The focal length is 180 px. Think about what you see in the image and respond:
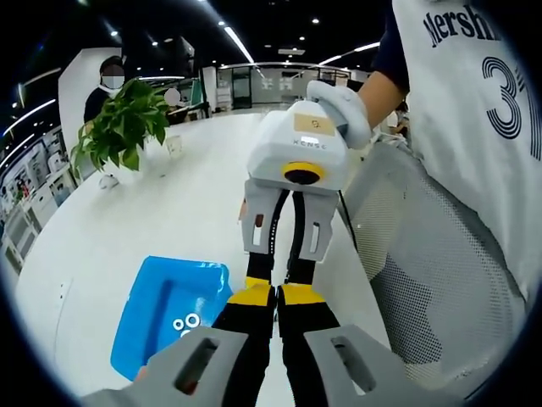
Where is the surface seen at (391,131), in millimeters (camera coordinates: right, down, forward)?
(1490, -920, 1760)

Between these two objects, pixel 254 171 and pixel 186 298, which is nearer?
pixel 254 171

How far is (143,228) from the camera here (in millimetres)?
306

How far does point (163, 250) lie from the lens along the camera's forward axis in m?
0.26

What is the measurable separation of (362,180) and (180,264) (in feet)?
1.10

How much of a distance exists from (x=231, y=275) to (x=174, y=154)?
0.58 meters

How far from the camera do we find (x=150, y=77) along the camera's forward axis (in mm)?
3242

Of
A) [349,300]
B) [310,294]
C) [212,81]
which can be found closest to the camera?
[310,294]

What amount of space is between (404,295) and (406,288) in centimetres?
1.1

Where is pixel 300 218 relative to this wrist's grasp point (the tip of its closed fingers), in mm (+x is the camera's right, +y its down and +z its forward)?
(20, -46, 43)

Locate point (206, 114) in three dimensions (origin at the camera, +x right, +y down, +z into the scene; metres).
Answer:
(-0.674, -0.897, 1.534)

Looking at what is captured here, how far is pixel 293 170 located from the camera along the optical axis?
10.6 centimetres

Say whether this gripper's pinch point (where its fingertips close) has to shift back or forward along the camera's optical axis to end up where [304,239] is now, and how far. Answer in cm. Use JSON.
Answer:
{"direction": "forward", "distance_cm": 3.5}

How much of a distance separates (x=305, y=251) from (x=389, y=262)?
190 millimetres

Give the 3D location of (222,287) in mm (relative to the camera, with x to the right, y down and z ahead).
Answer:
(-55, 89, 172)

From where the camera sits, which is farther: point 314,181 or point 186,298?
point 186,298

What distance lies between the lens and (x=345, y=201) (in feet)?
1.16

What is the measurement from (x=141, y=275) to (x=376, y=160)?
1.358ft

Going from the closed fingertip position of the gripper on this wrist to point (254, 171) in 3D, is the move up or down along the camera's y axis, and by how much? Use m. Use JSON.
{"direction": "up", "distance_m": 0.081}

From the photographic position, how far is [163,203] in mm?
378

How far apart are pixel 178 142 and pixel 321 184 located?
2.210 ft

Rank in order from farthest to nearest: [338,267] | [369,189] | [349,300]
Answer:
[369,189] > [338,267] > [349,300]

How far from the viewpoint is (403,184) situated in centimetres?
23.6

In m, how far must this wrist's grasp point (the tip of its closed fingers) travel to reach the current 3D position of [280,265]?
0.14

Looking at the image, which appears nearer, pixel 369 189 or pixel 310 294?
pixel 310 294

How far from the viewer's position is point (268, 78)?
16.050ft

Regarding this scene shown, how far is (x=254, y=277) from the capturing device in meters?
0.14
